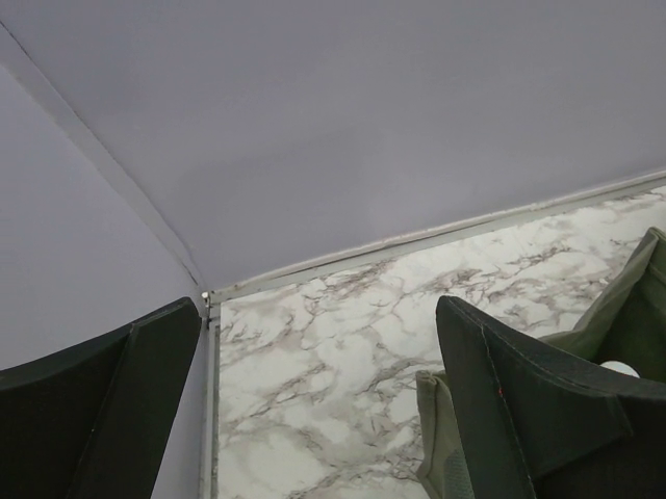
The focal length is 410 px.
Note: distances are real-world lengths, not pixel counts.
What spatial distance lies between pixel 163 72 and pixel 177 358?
447 mm

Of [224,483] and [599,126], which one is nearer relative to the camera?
[224,483]

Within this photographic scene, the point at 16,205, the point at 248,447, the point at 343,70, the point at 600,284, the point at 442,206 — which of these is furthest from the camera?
the point at 442,206

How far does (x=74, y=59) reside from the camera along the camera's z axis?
444mm

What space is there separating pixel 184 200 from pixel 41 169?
0.199 m

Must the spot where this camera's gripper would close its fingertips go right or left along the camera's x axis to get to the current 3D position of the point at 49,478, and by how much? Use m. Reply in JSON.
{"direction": "left", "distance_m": 0.044}

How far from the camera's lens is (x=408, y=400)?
54.1 centimetres

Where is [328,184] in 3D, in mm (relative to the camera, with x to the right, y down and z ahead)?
(-13, -108, 626)

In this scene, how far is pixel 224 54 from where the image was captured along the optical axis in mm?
466

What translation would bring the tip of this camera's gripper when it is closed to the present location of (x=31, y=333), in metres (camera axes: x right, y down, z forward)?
(-0.269, 0.052, 0.215)

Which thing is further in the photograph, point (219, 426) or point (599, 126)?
point (599, 126)

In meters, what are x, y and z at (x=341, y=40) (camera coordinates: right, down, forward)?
(0.006, -0.252, 0.474)

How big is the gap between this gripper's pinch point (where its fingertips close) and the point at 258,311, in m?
0.558

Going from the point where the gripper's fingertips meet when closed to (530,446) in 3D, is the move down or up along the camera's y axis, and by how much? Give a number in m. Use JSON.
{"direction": "down", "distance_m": 0.020}

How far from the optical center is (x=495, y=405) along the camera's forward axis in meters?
0.097

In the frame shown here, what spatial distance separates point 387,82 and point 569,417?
0.518 meters

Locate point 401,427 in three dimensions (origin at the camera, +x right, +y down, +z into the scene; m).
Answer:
(0.083, 0.222, 0.522)

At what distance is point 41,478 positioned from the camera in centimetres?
7.0

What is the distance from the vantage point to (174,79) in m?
0.478

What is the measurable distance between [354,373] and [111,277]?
344mm

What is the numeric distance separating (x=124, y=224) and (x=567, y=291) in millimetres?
640

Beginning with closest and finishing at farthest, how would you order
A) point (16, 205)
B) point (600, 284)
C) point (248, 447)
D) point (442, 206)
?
point (16, 205), point (248, 447), point (600, 284), point (442, 206)

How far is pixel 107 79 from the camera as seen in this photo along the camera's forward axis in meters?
0.465

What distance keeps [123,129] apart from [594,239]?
704 mm

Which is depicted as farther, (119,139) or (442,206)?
(442,206)

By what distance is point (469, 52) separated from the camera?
0.508 meters

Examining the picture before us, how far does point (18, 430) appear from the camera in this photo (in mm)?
64
